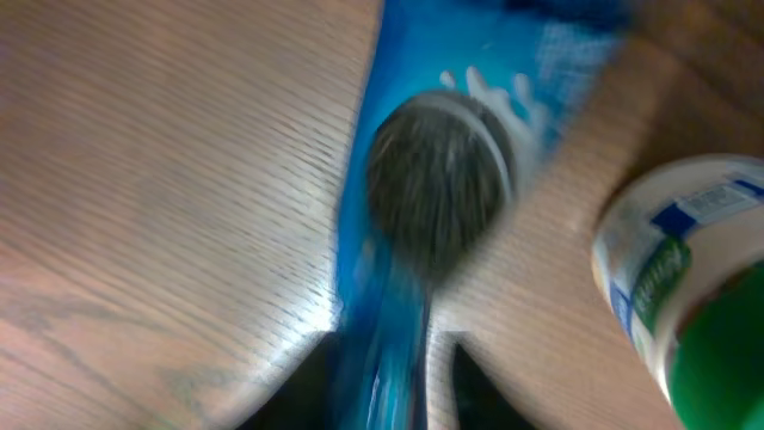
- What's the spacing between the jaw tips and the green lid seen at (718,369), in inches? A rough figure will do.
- 3 inches
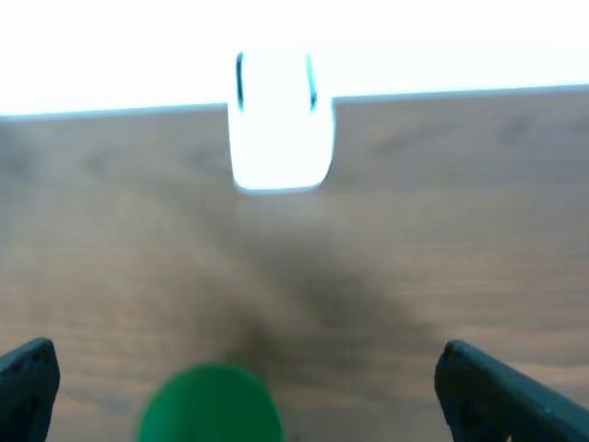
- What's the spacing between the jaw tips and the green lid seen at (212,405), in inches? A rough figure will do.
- 4 inches
